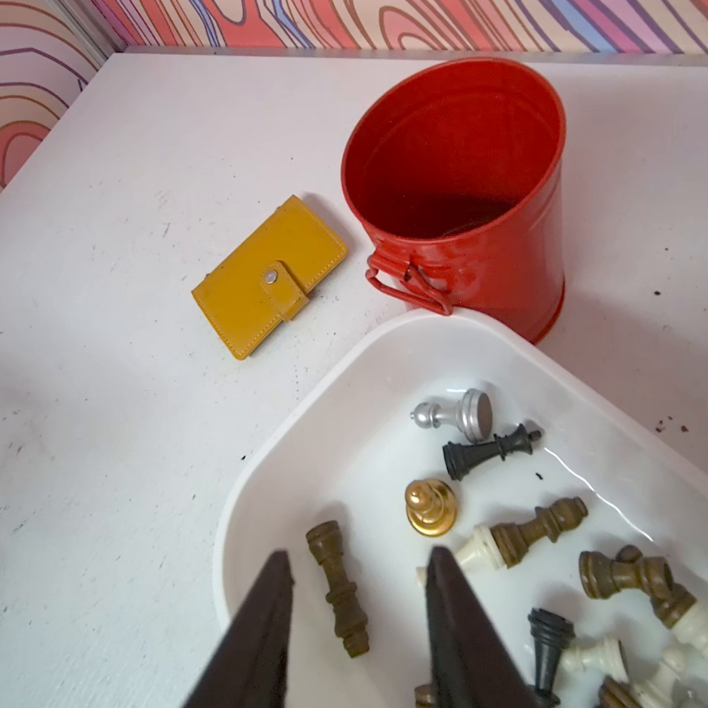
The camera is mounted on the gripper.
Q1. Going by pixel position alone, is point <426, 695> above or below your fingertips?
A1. Point <426, 695> appears below the fingertips in the photo.

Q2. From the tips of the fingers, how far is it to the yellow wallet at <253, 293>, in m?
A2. Measured from the fingertips, the yellow wallet at <253, 293> is 0.268 m away.

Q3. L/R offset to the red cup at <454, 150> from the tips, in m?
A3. The lateral move that lines the hand up with the red cup at <454, 150> is 0.047 m right.

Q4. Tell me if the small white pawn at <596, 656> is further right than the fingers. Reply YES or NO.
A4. YES

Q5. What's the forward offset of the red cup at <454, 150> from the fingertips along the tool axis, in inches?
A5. Projected onto the approach axis, the distance from the fingertips to the red cup at <454, 150> comes to 7.8 in.

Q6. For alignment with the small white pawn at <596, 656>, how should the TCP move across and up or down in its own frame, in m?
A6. The alignment correction needed for the small white pawn at <596, 656> in the gripper's frame is 0.095 m right and 0.120 m down.

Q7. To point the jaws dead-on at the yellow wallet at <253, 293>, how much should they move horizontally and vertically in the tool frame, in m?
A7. In the gripper frame, pointing the fingers straight at the yellow wallet at <253, 293> calls for a shift of 0.080 m left and 0.063 m down.

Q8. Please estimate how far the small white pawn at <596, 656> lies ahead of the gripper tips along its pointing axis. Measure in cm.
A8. The forward distance from the fingertips along the tool axis to the small white pawn at <596, 656> is 5.2 cm.

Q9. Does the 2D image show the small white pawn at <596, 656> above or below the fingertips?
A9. The small white pawn at <596, 656> appears below the fingertips in the 2D image.

